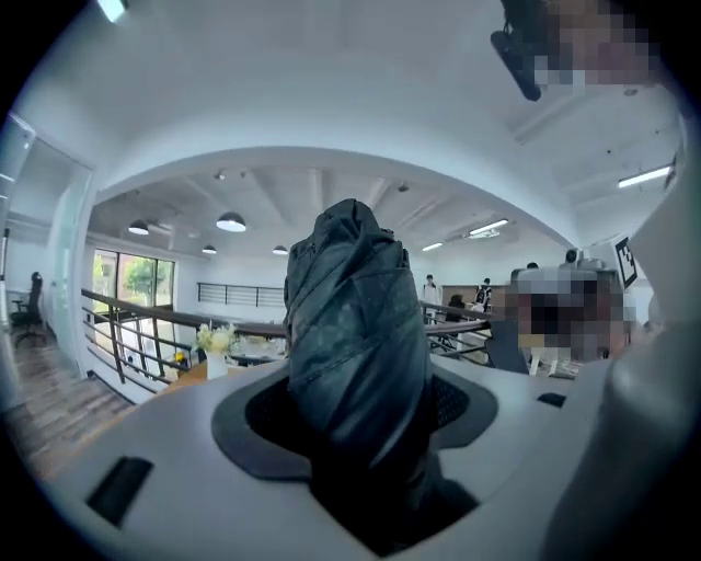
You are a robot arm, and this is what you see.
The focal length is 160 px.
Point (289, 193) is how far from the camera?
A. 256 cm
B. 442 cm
B. 442 cm

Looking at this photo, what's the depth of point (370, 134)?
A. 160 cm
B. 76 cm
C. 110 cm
C. 110 cm

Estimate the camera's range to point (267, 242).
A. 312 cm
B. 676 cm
B. 676 cm

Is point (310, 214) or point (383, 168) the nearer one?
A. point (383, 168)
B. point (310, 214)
A. point (383, 168)

